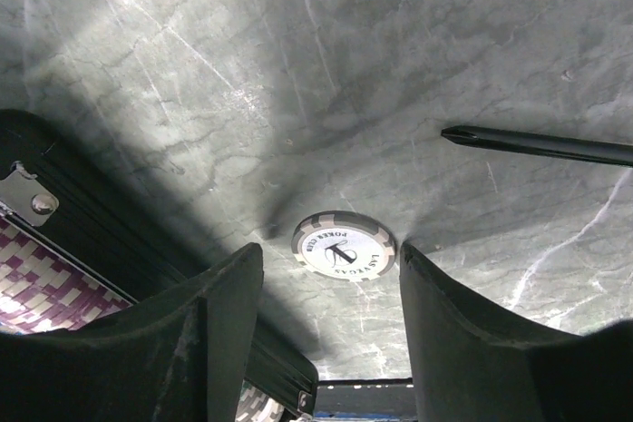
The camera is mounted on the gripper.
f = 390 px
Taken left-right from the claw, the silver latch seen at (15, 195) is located 8.1 cm left.
